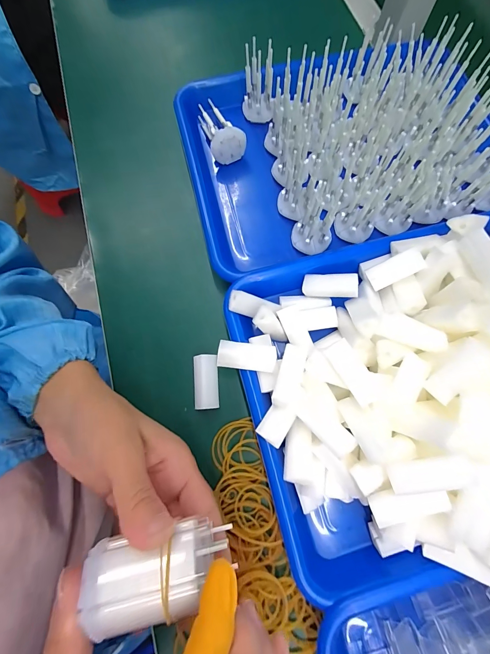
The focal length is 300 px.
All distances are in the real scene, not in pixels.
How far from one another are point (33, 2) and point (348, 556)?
120.4cm

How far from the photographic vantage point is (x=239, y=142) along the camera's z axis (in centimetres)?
30.1

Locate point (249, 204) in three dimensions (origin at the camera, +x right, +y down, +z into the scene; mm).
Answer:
(6, -134, 314)

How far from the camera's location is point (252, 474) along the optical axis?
25.5 cm

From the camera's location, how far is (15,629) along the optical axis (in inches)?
8.05

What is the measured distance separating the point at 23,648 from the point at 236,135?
42.0 centimetres

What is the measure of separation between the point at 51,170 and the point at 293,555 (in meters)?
1.061

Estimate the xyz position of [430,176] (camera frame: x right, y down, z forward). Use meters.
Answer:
(0.172, -0.140, 0.258)

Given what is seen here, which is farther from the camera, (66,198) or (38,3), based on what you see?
(66,198)

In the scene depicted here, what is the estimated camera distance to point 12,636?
0.665 ft

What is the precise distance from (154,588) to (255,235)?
269mm

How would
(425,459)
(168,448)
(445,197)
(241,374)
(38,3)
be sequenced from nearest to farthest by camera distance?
(425,459) < (168,448) < (241,374) < (445,197) < (38,3)

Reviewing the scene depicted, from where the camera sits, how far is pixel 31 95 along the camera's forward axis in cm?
65.8

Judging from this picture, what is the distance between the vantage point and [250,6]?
44.7cm

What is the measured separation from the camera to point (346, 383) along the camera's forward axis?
0.214 metres

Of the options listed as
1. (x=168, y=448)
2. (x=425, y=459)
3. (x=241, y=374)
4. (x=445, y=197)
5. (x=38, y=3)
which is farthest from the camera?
(x=38, y=3)

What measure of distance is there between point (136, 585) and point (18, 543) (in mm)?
100

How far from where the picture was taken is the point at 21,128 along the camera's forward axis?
72.0cm

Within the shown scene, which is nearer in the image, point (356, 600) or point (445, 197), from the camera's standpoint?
point (356, 600)

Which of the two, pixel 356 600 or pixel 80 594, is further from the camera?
pixel 356 600

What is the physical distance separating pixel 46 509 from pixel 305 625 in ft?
0.666

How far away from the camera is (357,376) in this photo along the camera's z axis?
0.212 m

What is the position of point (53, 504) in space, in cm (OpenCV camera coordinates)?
(-14.1, 12.9, 24.4)
